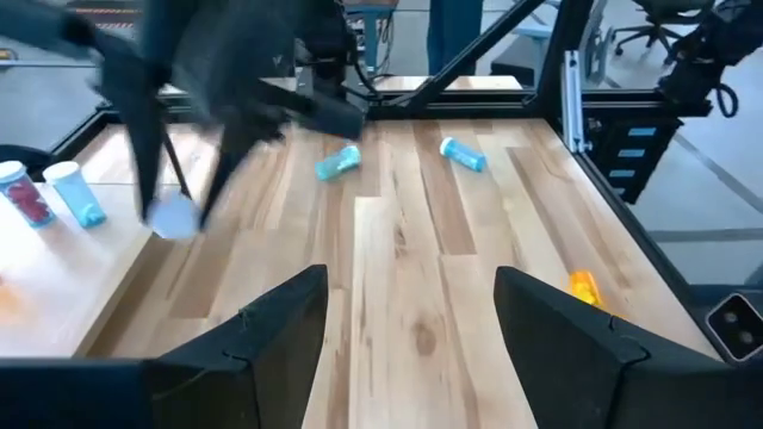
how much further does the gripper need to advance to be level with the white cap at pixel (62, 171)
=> 24cm
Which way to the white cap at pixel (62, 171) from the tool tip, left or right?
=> left
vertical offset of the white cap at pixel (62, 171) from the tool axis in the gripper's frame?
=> 2cm down
